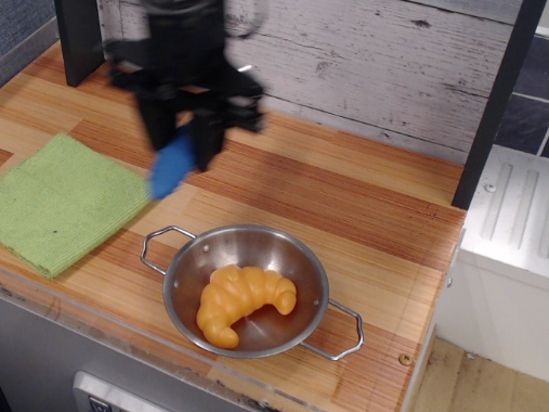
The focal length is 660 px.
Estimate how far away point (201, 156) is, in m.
0.392
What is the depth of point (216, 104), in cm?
36.4
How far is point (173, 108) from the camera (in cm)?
40.8
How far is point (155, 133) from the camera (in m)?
0.398
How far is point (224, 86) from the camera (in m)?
0.353
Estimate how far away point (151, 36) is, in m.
0.351
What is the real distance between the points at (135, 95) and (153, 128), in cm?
2.3
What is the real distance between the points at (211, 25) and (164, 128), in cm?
7.6
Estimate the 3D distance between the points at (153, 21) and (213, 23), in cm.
3.4
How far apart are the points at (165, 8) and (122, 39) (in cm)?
7.0
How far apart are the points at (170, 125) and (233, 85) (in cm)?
7.1
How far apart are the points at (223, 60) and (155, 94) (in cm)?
4.5
